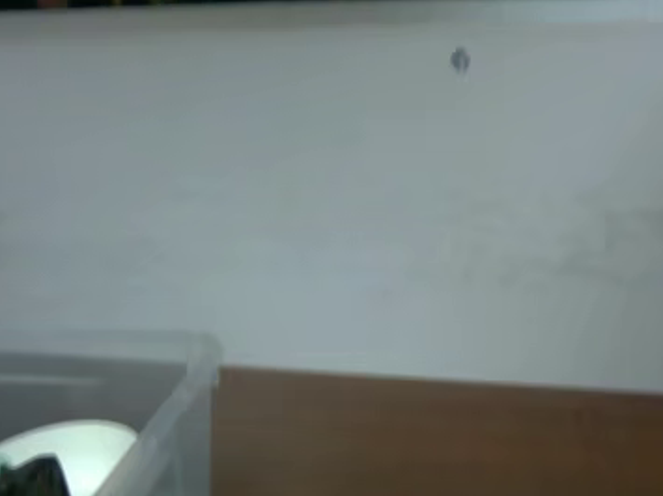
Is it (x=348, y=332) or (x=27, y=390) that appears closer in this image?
(x=27, y=390)

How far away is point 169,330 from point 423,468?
34.5 cm

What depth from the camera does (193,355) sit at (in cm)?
44.0

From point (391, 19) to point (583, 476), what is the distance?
44.0 centimetres

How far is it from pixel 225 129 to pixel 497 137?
0.274 metres

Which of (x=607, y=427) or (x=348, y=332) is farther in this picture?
(x=348, y=332)

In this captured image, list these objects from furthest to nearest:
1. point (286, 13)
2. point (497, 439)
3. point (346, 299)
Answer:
1. point (346, 299)
2. point (286, 13)
3. point (497, 439)

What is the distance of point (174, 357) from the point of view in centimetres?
45.4

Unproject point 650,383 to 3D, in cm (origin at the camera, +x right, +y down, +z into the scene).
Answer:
(33.0, 14.0, 60.4)

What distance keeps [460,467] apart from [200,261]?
350 millimetres

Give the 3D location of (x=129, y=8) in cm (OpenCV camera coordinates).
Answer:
(-20.1, -24.1, 62.3)

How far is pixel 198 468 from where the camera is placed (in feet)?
1.392

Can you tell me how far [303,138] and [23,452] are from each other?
1.207 ft

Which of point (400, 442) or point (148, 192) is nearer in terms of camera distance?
point (400, 442)

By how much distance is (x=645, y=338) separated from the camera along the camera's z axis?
0.593m

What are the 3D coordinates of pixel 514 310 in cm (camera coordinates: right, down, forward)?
(18.9, 6.5, 61.5)

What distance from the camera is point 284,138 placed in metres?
0.621

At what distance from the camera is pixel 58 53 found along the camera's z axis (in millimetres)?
650

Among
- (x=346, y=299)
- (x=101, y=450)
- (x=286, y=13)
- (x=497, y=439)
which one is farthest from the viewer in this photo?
(x=346, y=299)

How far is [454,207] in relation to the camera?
1.974 feet

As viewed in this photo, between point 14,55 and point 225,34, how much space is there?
23.8cm

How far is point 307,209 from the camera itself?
0.635 meters

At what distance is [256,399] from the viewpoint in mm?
628
